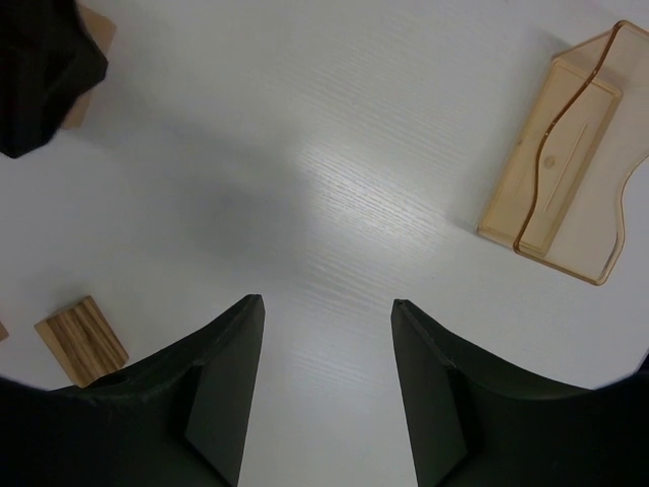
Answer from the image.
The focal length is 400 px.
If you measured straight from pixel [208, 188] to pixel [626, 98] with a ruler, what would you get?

34.5 cm

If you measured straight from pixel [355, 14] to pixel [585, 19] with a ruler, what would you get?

18.3 cm

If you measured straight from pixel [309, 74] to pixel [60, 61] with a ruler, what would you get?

16.5 cm

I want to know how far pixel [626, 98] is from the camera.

32.5 cm

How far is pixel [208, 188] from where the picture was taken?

29.9 cm

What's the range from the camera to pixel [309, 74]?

29.1 cm

